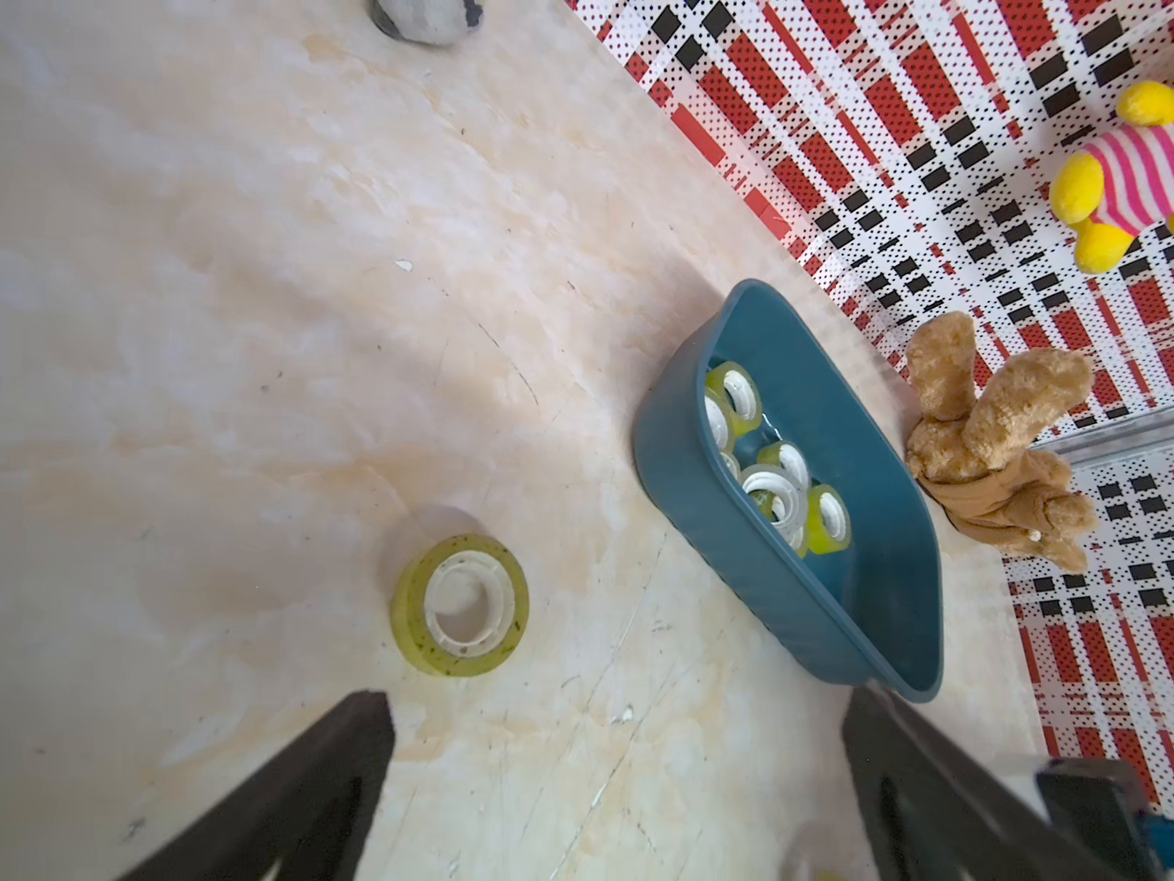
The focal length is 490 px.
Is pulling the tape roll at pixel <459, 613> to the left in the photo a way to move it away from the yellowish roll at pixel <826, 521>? yes
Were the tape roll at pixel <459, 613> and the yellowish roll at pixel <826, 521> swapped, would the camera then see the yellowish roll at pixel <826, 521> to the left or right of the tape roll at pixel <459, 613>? left
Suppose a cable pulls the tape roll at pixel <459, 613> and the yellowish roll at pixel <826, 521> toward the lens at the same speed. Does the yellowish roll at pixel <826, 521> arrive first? no
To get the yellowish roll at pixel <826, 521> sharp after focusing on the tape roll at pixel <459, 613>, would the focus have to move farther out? yes
